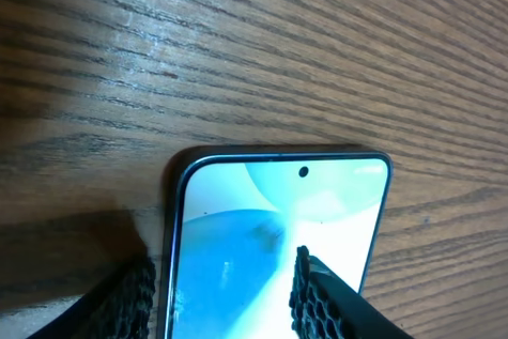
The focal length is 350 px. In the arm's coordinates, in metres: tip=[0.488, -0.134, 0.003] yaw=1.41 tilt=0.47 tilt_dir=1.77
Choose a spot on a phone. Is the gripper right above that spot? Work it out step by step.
Phone: pixel (246, 222)
Going straight down, the gripper lands at: (217, 264)
Gap right in the image ≈ 0.009 m
Gap up in the image ≈ 0.011 m
Image right, in the arm's axes = (cos(yaw), sin(yaw)) = (cos(1.41), sin(1.41)) = (0.160, 0.987)
Image up, in the arm's axes = (-sin(yaw), cos(yaw)) = (-0.987, 0.160)
Move = gap right × image right + gap up × image up = 0.009 × (0.160, 0.987) + 0.011 × (-0.987, 0.160) = (-0.009, 0.011) m
Goal = tip + move = (0.488, -0.134) + (-0.009, 0.011) = (0.479, -0.123) m
Distance to move = √((-0.009)² + 0.011²) = 0.014 m
Lined up (within 0.02 m)? 0.014 < 0.02, so yes
